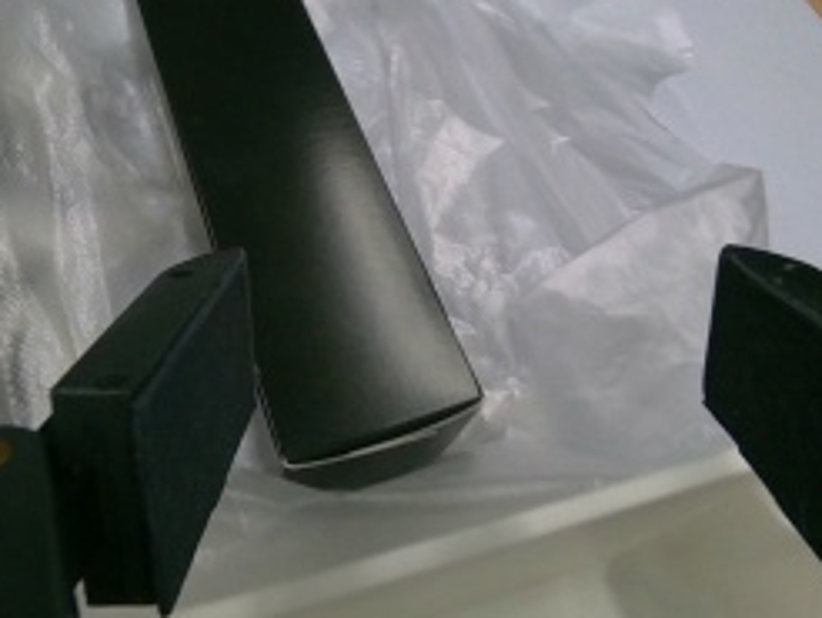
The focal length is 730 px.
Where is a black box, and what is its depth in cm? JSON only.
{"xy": [369, 385], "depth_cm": 16.0}
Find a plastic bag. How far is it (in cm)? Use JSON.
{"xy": [502, 65], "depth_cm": 27.2}
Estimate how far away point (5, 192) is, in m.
0.19
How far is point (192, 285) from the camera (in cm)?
8.6
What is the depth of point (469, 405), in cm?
16.4
